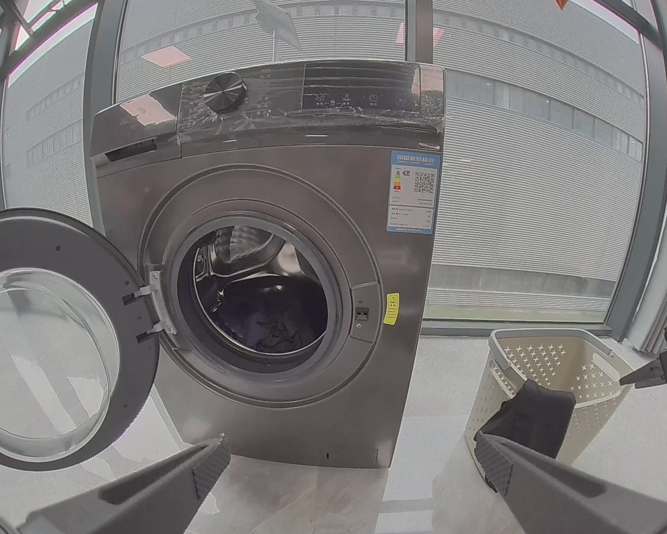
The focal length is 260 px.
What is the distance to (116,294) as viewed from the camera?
1.206ft

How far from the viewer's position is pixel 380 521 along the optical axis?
16.25 inches

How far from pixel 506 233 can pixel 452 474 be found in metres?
1.056

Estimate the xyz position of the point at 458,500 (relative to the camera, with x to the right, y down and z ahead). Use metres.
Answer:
(0.305, 0.559, 0.437)

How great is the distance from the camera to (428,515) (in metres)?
0.413

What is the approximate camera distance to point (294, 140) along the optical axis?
342 mm

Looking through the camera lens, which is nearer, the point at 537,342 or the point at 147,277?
the point at 147,277

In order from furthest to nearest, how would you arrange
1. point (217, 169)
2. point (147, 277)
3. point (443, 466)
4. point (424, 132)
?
point (443, 466), point (147, 277), point (217, 169), point (424, 132)

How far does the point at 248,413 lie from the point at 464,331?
3.556 feet

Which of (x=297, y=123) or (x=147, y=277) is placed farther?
(x=147, y=277)

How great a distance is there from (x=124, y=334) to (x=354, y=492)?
2.009ft

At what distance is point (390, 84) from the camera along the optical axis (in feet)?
1.008

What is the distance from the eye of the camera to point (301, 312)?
2.068ft

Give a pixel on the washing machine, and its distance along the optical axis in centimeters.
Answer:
(286, 266), 69.1 centimeters

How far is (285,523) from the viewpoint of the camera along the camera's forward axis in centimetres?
41.2

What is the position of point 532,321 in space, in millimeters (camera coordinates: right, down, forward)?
(1122, 273, 1221)

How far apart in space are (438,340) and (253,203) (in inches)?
42.89

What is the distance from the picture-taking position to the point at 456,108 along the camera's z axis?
962 millimetres
